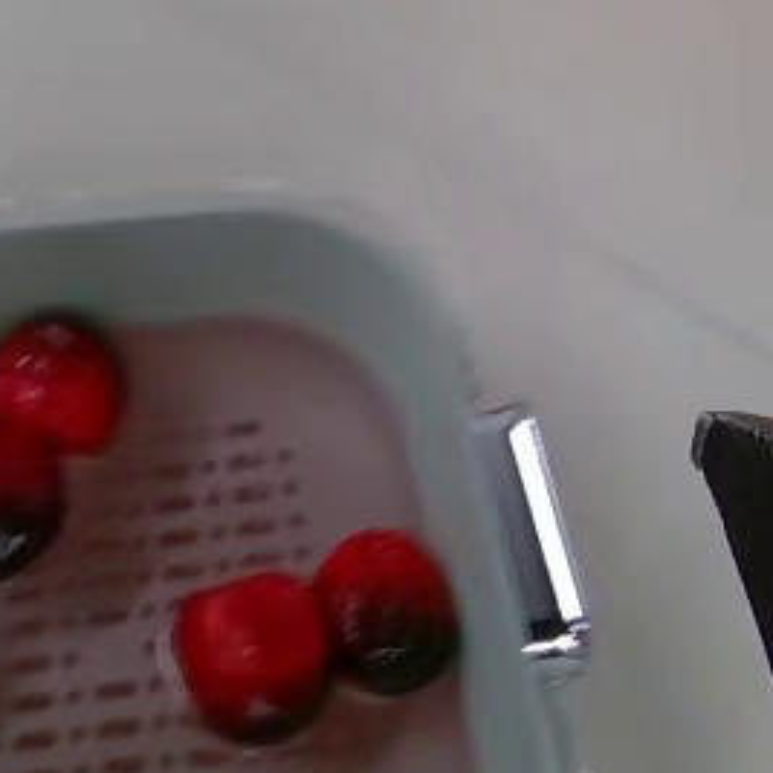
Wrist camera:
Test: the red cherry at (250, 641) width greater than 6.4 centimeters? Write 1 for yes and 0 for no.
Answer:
0
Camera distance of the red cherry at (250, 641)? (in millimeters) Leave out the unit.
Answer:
209
